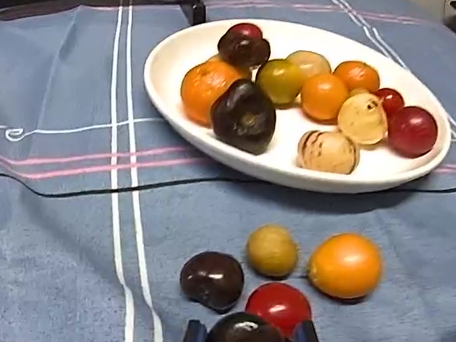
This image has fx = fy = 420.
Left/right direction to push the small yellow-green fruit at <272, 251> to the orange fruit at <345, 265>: right.
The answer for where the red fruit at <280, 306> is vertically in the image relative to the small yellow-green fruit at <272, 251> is down.
